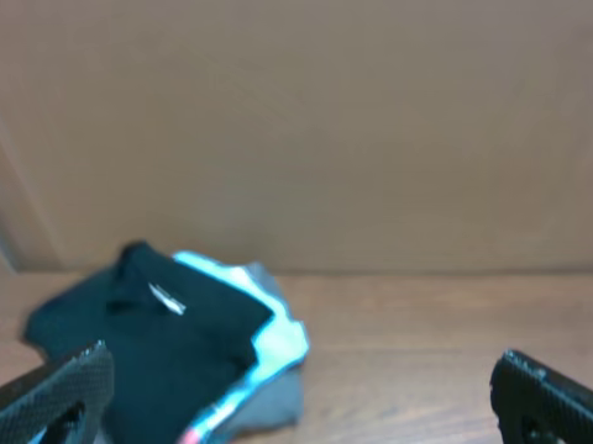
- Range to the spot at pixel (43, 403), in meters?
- Somewhere near 0.072 meters.
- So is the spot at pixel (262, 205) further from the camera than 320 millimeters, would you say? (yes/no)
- Yes
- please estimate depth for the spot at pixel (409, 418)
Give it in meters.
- 0.496 meters from the camera.
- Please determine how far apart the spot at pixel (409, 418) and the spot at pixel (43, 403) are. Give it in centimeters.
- 51.0 centimeters
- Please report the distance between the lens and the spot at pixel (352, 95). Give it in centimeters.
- Approximately 50.4 centimeters.
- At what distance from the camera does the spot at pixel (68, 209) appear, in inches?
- It's 25.5 inches away.
